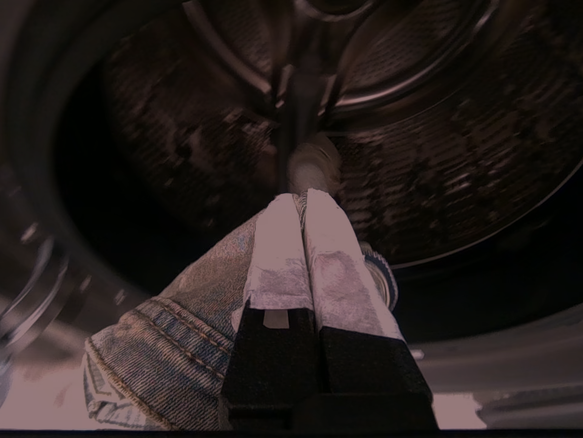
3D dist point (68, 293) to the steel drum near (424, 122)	62.4 centimeters
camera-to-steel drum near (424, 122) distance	71.9 centimeters
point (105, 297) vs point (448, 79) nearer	Point (105, 297)
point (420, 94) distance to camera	73.2 centimeters
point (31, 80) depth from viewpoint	18.9 centimeters
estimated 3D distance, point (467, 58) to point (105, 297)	65.3 centimeters
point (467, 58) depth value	66.8 centimeters
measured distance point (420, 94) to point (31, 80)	67.2 centimeters
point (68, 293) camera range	35.3 centimeters
